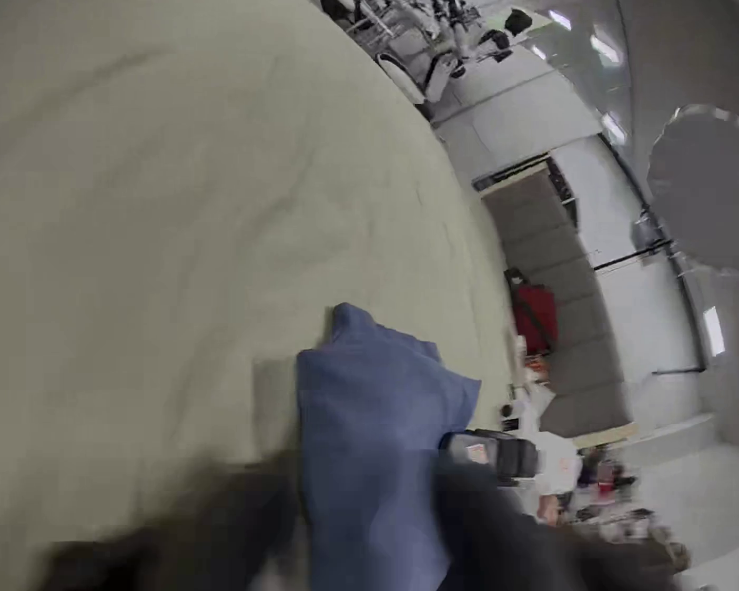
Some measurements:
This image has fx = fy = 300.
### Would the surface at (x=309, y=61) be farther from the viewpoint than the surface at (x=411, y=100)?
no

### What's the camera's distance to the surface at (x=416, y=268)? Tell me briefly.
351 mm.

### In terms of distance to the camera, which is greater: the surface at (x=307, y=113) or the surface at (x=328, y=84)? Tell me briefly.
That would be the surface at (x=328, y=84).

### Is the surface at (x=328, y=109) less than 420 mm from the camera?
yes

